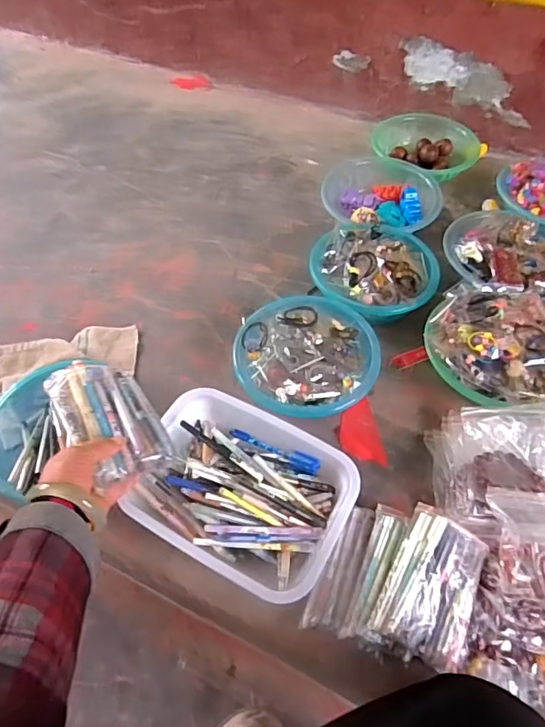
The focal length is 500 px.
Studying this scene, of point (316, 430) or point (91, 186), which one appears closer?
point (316, 430)

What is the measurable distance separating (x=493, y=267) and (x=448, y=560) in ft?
1.737

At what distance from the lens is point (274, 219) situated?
1.091 m

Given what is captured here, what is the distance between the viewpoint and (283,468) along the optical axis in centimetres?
71.5

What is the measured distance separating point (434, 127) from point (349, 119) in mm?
227

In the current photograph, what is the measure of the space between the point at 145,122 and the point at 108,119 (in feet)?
0.308

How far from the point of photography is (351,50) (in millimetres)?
1232

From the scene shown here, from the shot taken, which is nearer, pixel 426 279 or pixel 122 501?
pixel 122 501

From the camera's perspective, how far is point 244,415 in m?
0.745

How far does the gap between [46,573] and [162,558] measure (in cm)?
28.9

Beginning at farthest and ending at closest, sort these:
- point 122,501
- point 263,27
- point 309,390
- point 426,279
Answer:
point 263,27 > point 426,279 > point 309,390 > point 122,501

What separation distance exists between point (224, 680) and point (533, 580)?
0.473m

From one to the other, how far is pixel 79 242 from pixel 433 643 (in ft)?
3.134

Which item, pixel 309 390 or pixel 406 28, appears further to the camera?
pixel 406 28

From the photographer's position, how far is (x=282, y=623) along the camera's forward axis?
2.089 ft

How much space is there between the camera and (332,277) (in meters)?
0.891

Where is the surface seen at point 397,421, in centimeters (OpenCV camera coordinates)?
(19.9, 9.2, 80.3)

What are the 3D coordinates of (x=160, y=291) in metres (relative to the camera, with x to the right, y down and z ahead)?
(-0.217, -0.139, 0.970)

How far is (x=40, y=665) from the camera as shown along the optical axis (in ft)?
1.111

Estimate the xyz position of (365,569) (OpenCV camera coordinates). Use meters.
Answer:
(0.116, 0.257, 0.626)

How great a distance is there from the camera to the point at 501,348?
74.2 centimetres

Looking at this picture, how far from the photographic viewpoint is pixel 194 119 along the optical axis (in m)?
1.350

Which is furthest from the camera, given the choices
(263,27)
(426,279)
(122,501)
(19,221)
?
(263,27)
